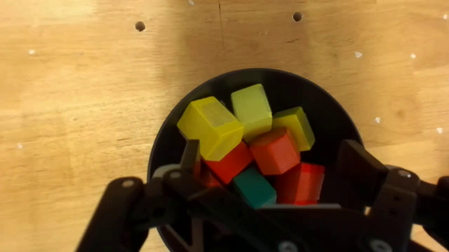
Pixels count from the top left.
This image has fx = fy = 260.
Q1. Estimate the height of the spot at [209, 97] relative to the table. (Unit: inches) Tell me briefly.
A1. Relative to the table, the height of the spot at [209, 97] is 1.9 in.

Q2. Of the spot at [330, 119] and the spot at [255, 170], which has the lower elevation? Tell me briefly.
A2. The one that's lower is the spot at [255, 170].

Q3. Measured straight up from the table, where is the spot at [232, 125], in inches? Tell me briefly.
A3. Relative to the table, the height of the spot at [232, 125] is 2.5 in.

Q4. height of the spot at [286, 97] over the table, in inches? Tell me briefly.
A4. Measured up from the table, the spot at [286, 97] is at 1.7 in.

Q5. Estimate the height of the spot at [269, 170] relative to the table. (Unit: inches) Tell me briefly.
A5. Relative to the table, the height of the spot at [269, 170] is 1.9 in.

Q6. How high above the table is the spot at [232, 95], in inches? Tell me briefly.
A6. The spot at [232, 95] is 1.6 in above the table.

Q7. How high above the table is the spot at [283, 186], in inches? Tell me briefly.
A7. Measured up from the table, the spot at [283, 186] is at 1.3 in.

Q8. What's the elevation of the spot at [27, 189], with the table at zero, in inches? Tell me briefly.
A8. The spot at [27, 189] is 0.0 in above the table.

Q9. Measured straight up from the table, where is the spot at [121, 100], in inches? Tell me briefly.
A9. Measured up from the table, the spot at [121, 100] is at 0.0 in.

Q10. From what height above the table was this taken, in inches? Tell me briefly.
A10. The lens's height over the table is 10.1 in.

